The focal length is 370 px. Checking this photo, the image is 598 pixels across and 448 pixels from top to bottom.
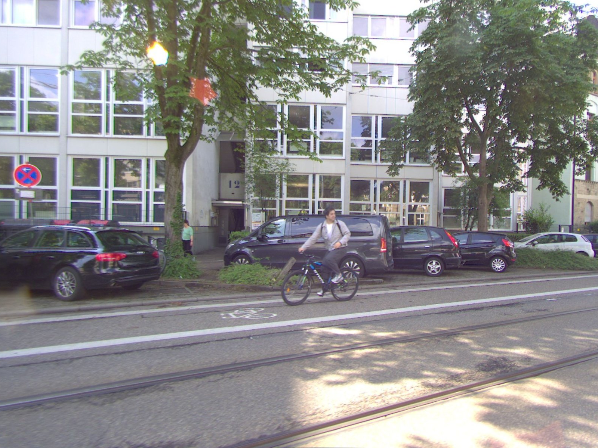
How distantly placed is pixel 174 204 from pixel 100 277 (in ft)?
11.9

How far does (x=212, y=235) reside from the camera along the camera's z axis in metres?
20.5

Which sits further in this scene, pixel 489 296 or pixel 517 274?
pixel 517 274

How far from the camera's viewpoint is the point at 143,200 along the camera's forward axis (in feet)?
55.1

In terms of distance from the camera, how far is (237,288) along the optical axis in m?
8.34

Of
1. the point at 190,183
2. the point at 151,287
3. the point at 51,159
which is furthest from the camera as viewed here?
the point at 51,159

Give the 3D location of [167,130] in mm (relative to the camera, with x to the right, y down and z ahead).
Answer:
(-3437, -2378, 9919)

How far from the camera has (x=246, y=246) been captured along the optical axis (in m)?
11.3

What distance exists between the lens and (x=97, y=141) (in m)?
16.7

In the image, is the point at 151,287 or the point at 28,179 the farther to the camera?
the point at 28,179

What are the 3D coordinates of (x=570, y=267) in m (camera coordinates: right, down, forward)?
(10.47, 1.61, 13.55)

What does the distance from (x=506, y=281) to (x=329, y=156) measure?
12245mm

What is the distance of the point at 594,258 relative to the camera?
582 inches

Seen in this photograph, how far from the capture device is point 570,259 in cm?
1425

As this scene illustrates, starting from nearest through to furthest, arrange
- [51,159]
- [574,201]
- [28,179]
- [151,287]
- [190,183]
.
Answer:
1. [151,287]
2. [28,179]
3. [190,183]
4. [51,159]
5. [574,201]

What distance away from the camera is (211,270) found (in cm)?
1090

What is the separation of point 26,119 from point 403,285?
17.8 m

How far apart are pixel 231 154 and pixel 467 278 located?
17688 millimetres

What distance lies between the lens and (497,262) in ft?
42.4

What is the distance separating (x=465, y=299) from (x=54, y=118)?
17937 mm

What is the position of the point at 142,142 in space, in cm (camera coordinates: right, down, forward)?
(-686, -344, 1667)

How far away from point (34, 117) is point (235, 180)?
9.54 m

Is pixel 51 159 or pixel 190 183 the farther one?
pixel 51 159
